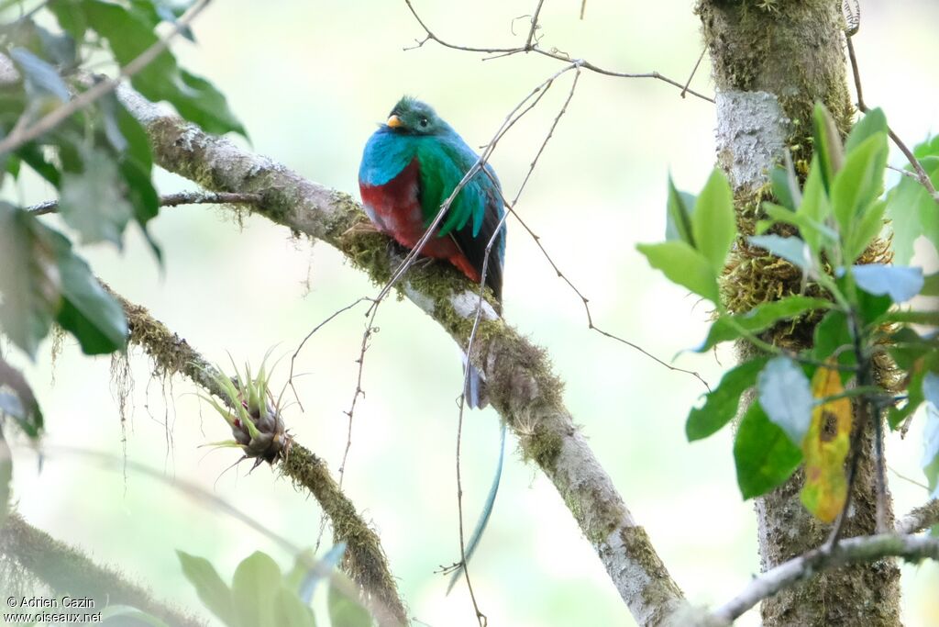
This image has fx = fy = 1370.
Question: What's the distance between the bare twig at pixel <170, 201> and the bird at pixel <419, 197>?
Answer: about 35 cm

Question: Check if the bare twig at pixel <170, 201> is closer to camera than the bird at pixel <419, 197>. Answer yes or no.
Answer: yes

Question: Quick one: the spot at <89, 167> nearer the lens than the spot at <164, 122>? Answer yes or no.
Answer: yes

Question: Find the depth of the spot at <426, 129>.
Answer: about 163 cm

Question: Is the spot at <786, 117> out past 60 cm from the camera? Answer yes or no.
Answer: yes

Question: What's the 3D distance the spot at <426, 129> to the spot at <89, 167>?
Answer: about 90 cm

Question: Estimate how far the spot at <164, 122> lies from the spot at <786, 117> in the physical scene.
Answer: about 63 cm

